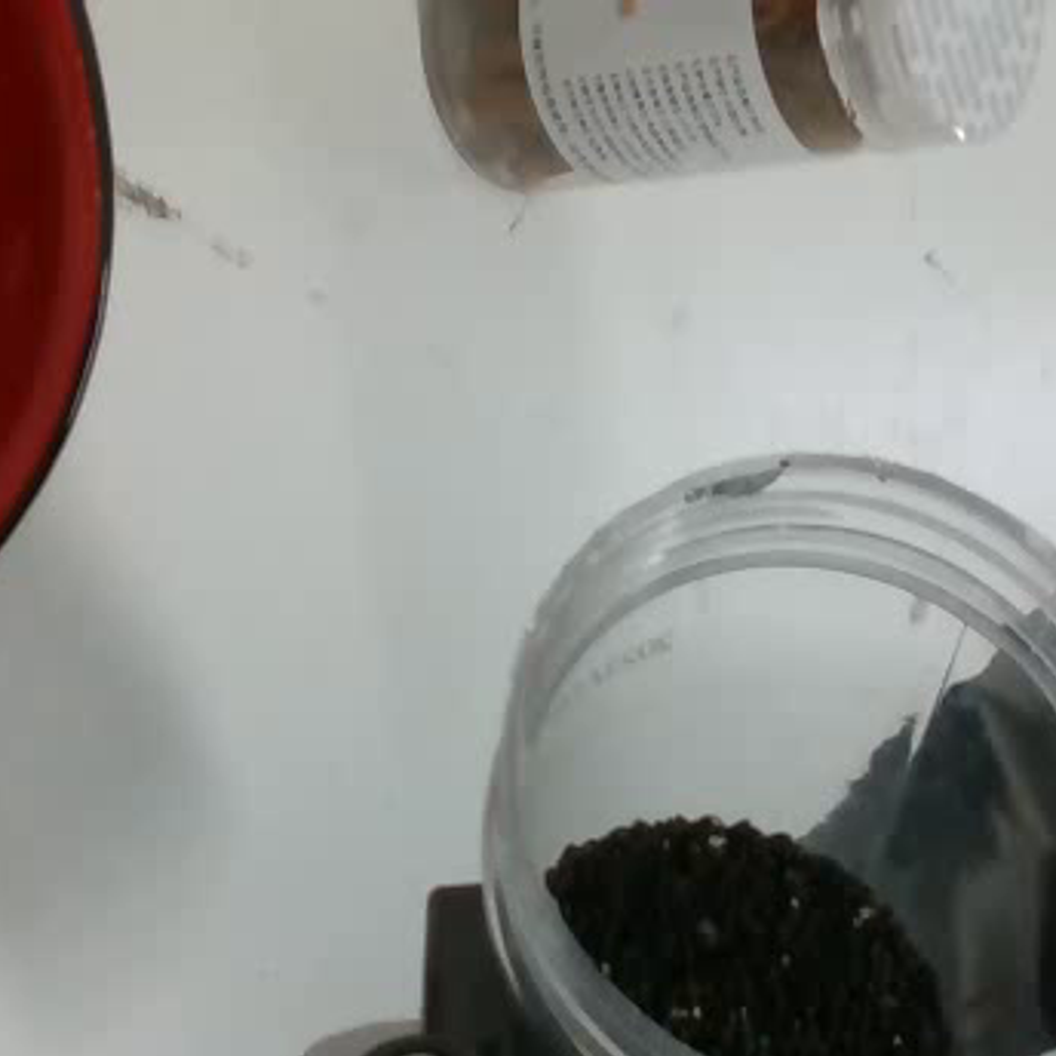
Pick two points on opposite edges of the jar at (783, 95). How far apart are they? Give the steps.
Real size ≈ 12.8 cm
Endpoints: (434, 95), (1026, 95)
Apparent size = 1026 − 434 = 592 px
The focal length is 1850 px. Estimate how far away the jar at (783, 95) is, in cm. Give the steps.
Distance from the camera = focal length × real size ÷ apparent size = 1850 × 12.8 ÷ 592 = 40.0 cm
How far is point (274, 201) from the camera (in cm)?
39.0
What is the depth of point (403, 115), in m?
0.416
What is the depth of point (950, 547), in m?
0.200
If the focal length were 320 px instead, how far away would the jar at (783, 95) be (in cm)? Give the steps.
Distance from the camera = focal length × real size ÷ apparent size = 320 × 12.8 ÷ 592 = 6.9 cm
